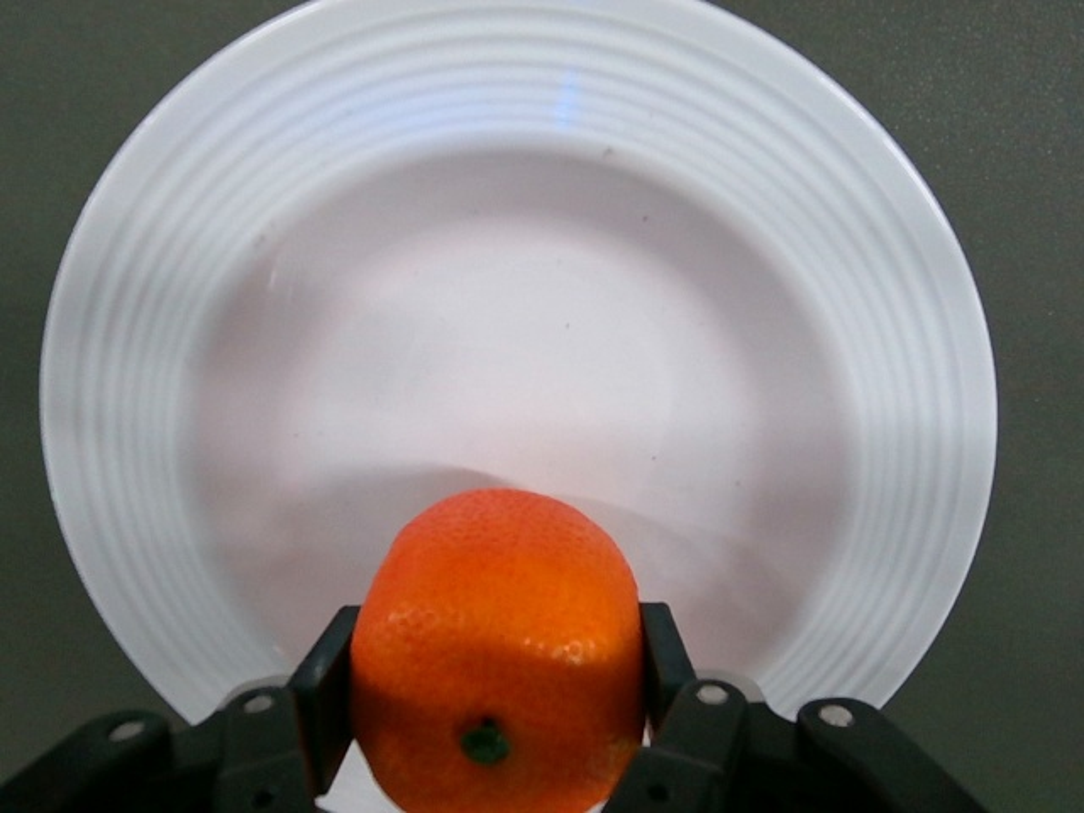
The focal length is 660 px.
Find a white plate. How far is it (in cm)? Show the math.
Position in the image: (597, 254)
Opposite edges: (42, 362), (989, 351)
Size in pixels = √((989 - 42)² + (362 - 351)²) = 947 px
Actual size ≈ 21.0 cm
Depth = focal length × actual size / size in pixels = 660 × 21.0 / 947 = 14.6 cm
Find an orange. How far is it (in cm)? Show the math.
Position in the image: (498, 651)
Opposite edges: (351, 650), (641, 650)
Size in pixels = 641 - 351 = 290 px
Actual size ≈ 5.9 cm
Depth = focal length × actual size / size in pixels = 660 × 5.9 / 290 = 13.4 cm
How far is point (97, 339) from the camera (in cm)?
14.6
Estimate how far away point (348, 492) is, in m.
0.18
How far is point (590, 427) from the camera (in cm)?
17.6
